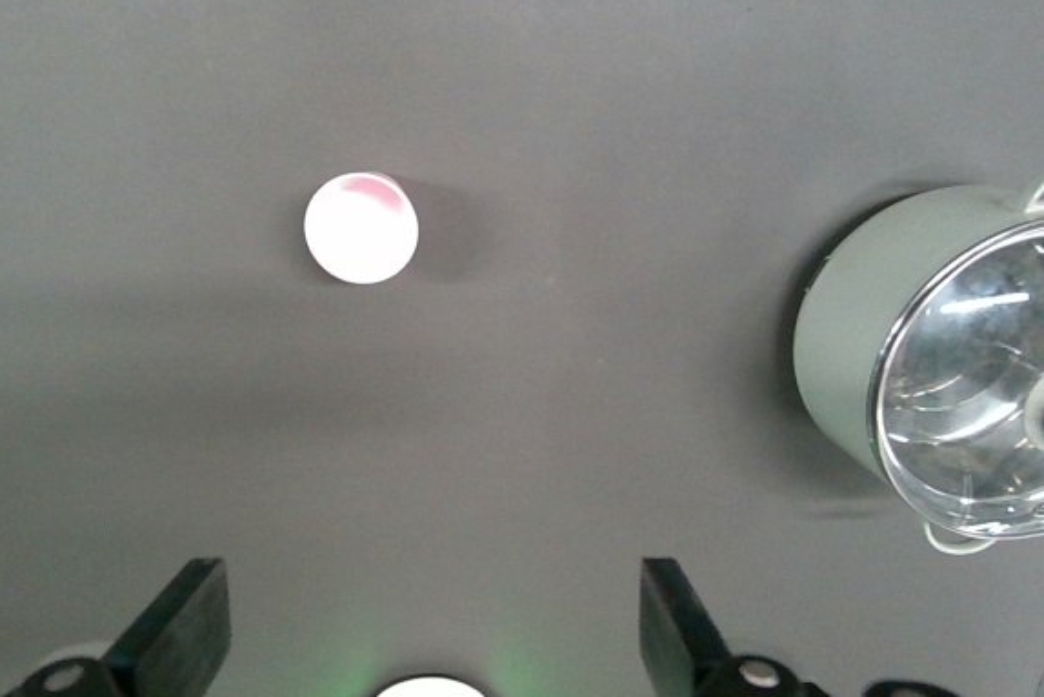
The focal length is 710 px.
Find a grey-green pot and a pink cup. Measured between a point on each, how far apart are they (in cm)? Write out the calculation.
Grey-green pot: pixel (844, 335), depth: about 52.8 cm
Pink cup: pixel (361, 230), depth: about 49.3 cm
Difference in the image plane: about 36.7 cm
Depth difference = 52.8 - 49.3 = 3.5 cm
Distance = sqrt(difference in the image plane^2 + depth difference^2) = sqrt(36.7^2 + 3.5^2) = 36.9 cm
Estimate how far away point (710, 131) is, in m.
0.552
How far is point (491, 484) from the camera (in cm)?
64.4
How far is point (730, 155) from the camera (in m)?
0.559
